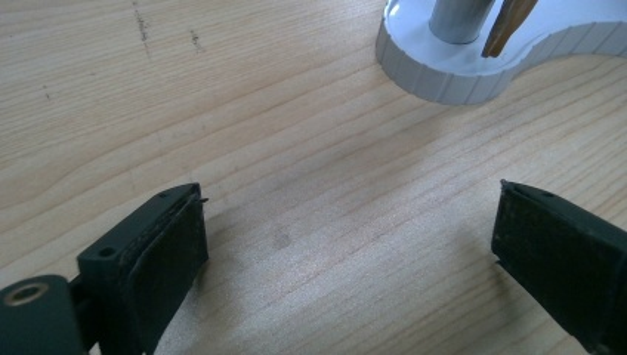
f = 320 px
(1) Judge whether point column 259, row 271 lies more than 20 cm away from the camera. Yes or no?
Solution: No.
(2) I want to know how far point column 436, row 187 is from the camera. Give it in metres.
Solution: Roughly 0.110 m.
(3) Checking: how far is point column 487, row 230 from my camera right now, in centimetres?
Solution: Roughly 10.3 cm.
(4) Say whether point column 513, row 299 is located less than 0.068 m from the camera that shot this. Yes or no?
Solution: No.
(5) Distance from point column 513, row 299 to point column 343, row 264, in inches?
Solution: Roughly 2.0 in.
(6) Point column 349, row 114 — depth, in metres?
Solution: Roughly 0.124 m.
